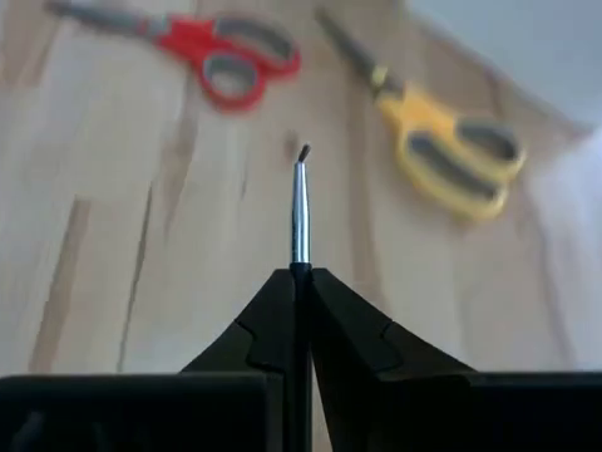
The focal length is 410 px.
For the spot at pixel (483, 62) and the spot at pixel (326, 171), whose distance to the camera is larger? Answer: the spot at pixel (483, 62)
From the spot at pixel (6, 20), how far is the spot at pixel (25, 157)? (in inches) Answer: 4.9 inches
Depth estimate for the spot at pixel (593, 206), please. (in inches) Answer: 10.4 inches
what is distance of the spot at pixel (385, 280) to the camera
(in inches) Answer: 9.1 inches
